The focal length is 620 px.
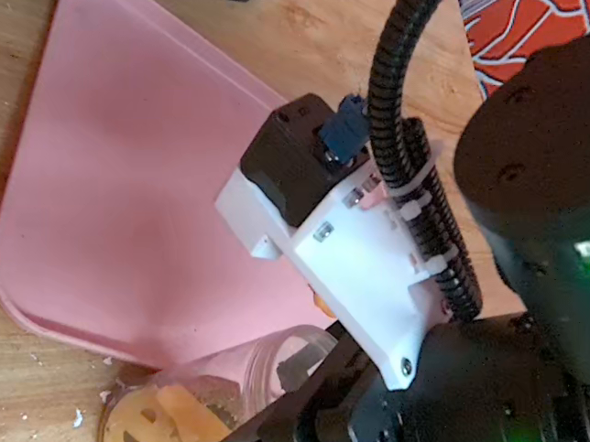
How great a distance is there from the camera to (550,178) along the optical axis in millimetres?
127

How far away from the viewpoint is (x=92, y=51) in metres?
0.376

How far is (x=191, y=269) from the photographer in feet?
1.249

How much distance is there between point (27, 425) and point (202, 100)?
0.768 ft

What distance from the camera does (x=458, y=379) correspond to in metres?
0.192

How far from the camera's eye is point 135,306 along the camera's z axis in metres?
0.343

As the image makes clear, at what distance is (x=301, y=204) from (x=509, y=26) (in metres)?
0.812

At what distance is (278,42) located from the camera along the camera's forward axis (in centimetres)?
52.6

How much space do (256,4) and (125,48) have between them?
0.159m

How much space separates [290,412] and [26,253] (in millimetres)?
169

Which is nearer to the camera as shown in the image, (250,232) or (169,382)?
(250,232)

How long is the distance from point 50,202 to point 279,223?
0.176 m

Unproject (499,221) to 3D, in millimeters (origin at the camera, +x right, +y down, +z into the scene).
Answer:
(43, 0, 129)

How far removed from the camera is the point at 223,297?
0.394 m

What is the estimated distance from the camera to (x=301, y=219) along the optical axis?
198 millimetres

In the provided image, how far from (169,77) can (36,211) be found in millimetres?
140

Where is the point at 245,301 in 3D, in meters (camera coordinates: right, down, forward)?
(-0.032, 0.051, 0.406)

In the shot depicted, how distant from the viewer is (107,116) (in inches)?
14.55

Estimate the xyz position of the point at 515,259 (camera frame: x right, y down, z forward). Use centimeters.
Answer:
(4.8, 0.8, 13.3)
